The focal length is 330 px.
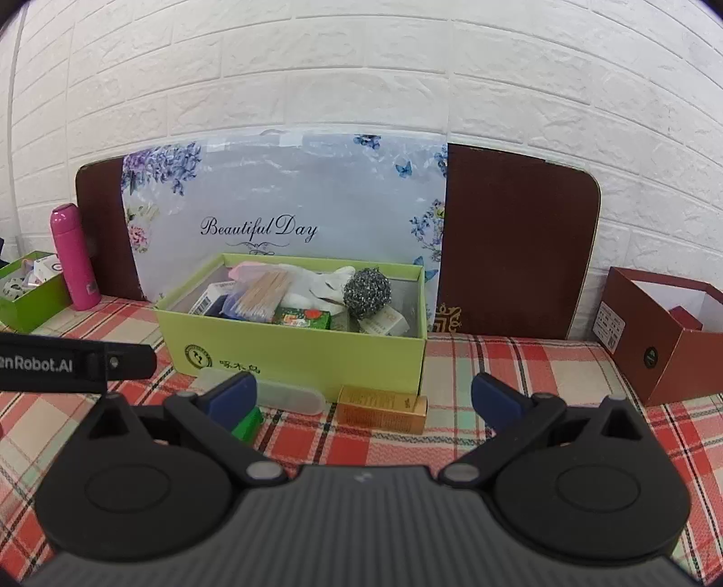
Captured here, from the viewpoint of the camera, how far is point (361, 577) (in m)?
0.03

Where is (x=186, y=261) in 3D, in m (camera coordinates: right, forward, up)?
(-0.265, 0.459, 0.047)

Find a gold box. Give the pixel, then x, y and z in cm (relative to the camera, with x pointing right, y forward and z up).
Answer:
[382, 408], at (1.8, 28.4, -10.3)

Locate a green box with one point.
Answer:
[248,426]

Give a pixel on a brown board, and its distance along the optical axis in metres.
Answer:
(519, 244), 0.387 metres

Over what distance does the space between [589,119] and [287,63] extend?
1.314ft

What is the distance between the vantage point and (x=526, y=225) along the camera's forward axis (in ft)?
1.24

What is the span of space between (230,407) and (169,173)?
433mm

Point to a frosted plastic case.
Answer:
(289, 395)

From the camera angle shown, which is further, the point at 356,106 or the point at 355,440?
the point at 356,106

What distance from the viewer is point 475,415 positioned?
309 mm

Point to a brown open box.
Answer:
(664, 329)

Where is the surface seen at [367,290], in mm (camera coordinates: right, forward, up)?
(5, 322, 2)

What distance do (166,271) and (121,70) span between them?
0.37 metres

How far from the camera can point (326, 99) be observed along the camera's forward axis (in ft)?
1.20

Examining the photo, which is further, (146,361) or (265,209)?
(265,209)

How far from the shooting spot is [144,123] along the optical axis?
1.302 ft

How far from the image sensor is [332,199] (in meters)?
0.40

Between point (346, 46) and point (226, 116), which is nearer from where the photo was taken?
point (346, 46)

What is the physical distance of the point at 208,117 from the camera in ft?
1.27

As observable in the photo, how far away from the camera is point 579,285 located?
1.296ft

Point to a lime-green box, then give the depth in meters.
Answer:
[293, 347], 0.296 meters

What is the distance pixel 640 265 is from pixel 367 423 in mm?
469
